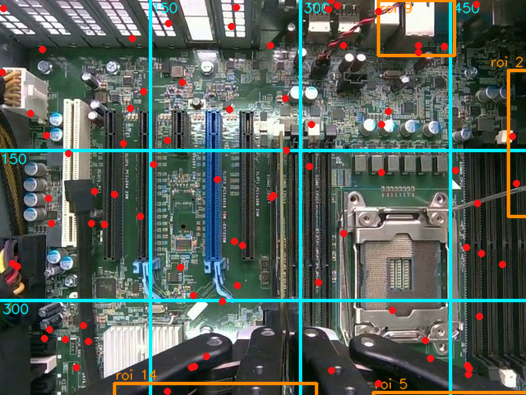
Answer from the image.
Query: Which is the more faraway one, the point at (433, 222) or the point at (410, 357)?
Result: the point at (433, 222)
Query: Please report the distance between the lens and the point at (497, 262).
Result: 20.5 cm
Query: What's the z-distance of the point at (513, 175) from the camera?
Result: 20.6 cm
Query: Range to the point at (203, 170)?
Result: 20.2 cm
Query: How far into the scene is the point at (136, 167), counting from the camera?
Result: 20.0 cm
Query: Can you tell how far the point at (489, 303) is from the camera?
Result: 20.4 cm
